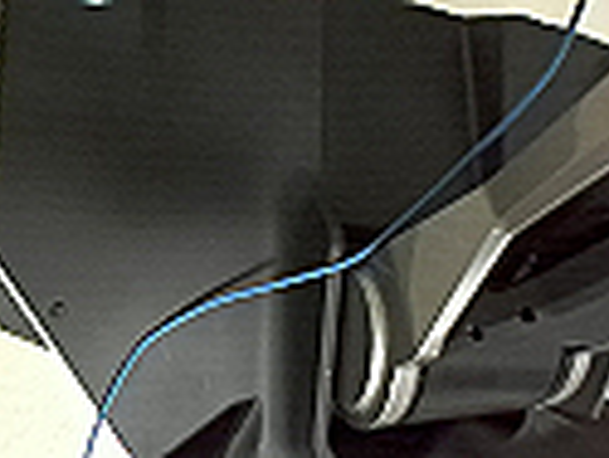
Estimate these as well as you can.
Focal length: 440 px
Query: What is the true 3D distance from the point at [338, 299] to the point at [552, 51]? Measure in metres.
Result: 0.369m
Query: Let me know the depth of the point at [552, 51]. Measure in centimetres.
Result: 45.6cm
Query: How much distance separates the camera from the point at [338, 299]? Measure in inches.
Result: 12.0in
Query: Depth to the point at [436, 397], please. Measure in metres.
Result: 0.284m
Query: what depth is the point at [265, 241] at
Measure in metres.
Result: 0.329m
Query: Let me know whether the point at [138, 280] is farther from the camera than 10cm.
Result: yes
